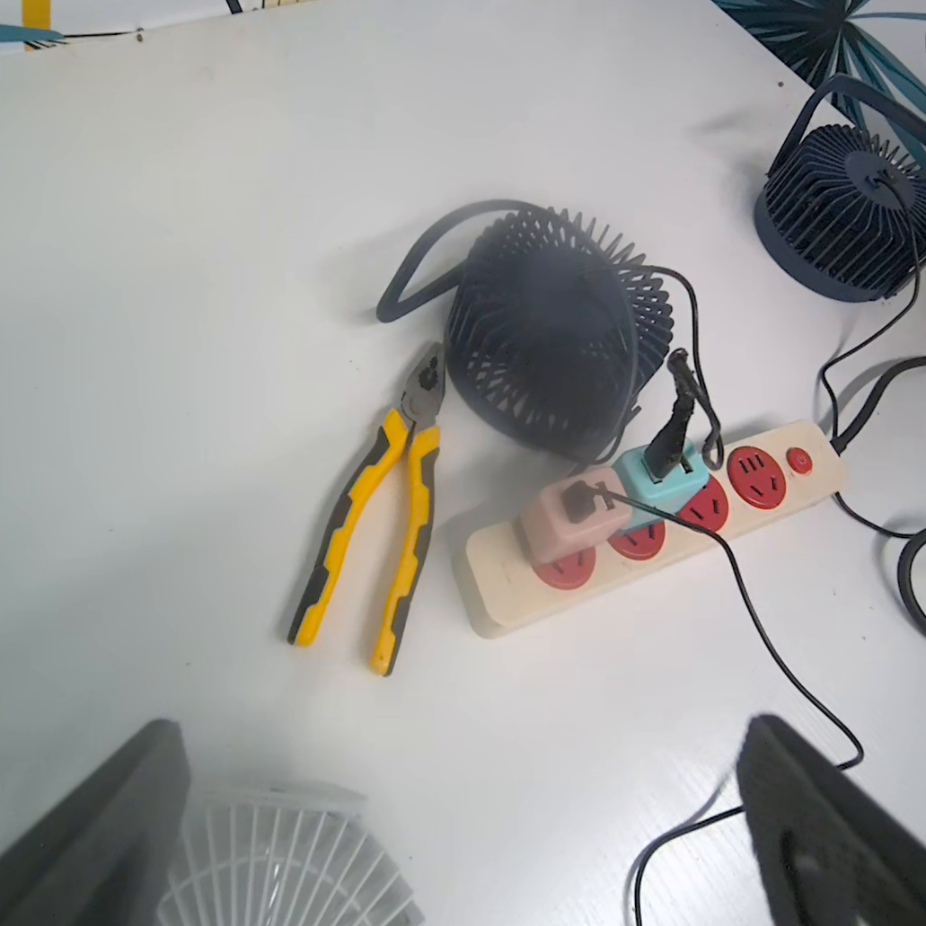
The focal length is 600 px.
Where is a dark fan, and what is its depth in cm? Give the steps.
Pixel: (560, 313)
Endpoints: (475, 409), (583, 226)
Size in pixels = sqrt((583 - 475)^2 + (409 - 226)^2) = 212 px
True size ≈ 12.5 cm
Distance = focal length * true size / size in pixels = 600 * 12.5 / 212 = 35.4 cm
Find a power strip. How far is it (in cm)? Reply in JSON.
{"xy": [781, 471], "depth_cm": 35.9}
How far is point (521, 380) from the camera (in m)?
0.33
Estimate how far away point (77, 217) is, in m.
0.37
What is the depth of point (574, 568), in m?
0.30
